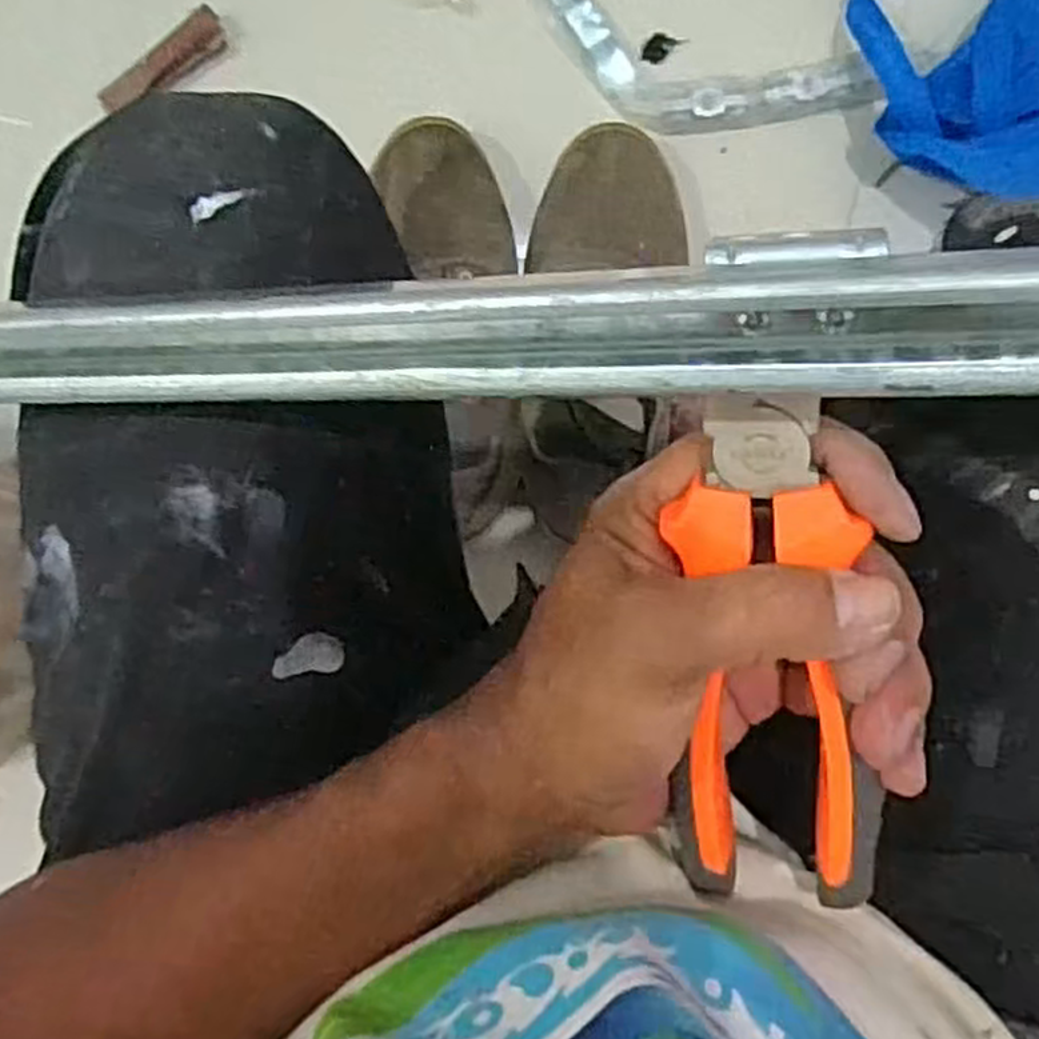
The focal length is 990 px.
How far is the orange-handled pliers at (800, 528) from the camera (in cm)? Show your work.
Opposite edges: (794, 396), (827, 905)
Real size across the line of sight ≈ 14.6 cm
Size in the image = √((827 - 794)² + (905 - 396)²) = 510 px
Depth = focal length × real size / size in the image = 990 × 14.6 / 510 = 28.3 cm
